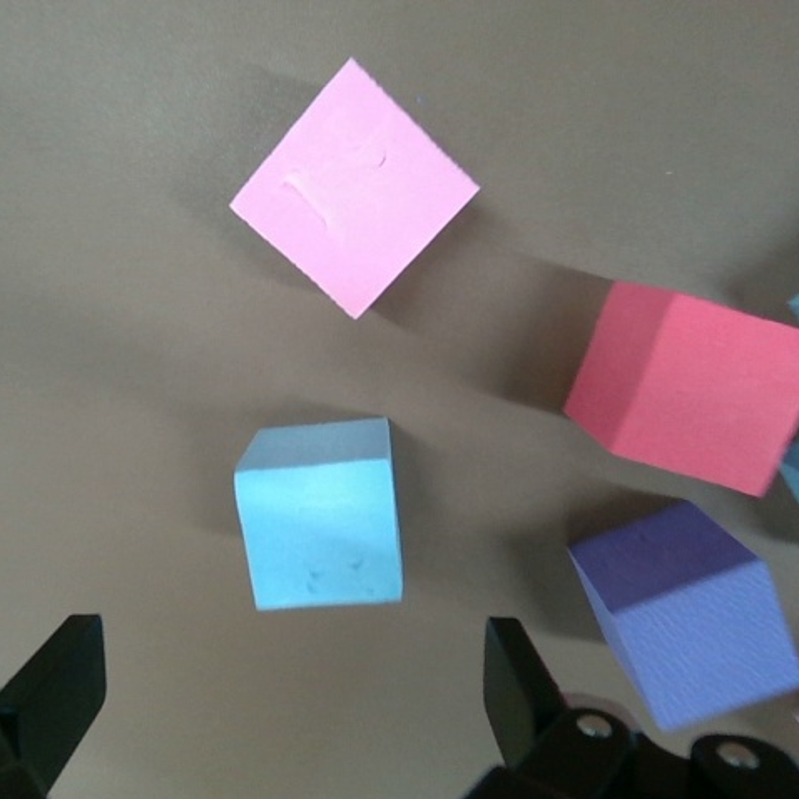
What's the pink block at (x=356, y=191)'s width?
5.8 centimeters
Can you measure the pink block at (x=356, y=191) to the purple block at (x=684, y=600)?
20.0 centimeters
